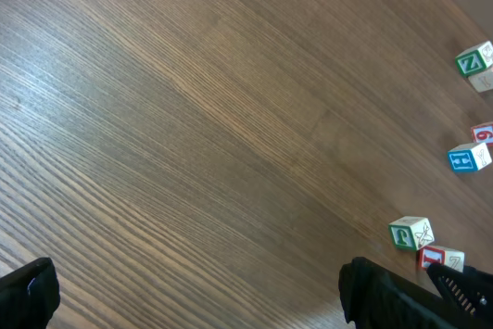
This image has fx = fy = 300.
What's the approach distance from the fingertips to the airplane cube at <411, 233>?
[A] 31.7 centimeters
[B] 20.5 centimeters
[B] 20.5 centimeters
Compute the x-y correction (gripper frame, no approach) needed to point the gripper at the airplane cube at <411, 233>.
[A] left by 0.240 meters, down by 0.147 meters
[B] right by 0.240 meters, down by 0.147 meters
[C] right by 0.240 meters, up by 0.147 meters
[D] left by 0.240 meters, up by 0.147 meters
[B] right by 0.240 meters, down by 0.147 meters
